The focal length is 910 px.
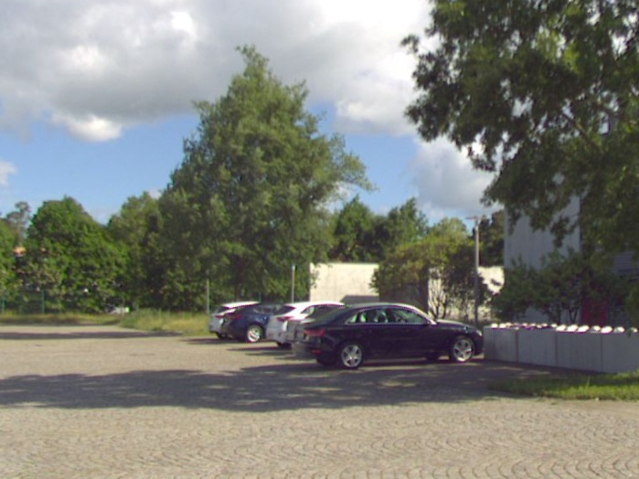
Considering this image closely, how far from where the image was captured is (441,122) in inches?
588

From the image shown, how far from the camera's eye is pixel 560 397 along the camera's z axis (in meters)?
13.4

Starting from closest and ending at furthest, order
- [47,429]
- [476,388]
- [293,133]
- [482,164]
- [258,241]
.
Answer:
[47,429]
[482,164]
[476,388]
[293,133]
[258,241]

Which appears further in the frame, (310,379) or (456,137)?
(310,379)

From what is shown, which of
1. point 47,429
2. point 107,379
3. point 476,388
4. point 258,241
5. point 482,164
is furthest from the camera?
point 258,241

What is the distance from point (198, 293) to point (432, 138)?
63415mm

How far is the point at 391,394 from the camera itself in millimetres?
14393

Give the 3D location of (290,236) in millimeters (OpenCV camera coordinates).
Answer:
(-1249, -115, 41695)

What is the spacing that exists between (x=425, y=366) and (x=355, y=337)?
1.71 metres

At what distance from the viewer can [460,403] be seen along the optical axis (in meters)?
12.7

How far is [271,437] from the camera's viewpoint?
9481 millimetres

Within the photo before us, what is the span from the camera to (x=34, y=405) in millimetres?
14071

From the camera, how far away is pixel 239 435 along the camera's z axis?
9630 mm

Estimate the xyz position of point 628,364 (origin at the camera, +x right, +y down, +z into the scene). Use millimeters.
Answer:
(6028, 2349, 17244)

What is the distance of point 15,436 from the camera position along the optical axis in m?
9.94

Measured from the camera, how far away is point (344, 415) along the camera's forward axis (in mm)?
11497

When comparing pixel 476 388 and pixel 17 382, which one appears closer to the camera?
pixel 476 388

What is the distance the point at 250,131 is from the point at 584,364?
23.6m

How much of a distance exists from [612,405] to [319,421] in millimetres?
4183

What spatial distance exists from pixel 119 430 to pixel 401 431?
3153mm

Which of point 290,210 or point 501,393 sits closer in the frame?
point 501,393

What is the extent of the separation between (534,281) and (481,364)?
1054 cm

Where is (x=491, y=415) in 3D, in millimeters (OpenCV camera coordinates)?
(2179, 2153, 11273)
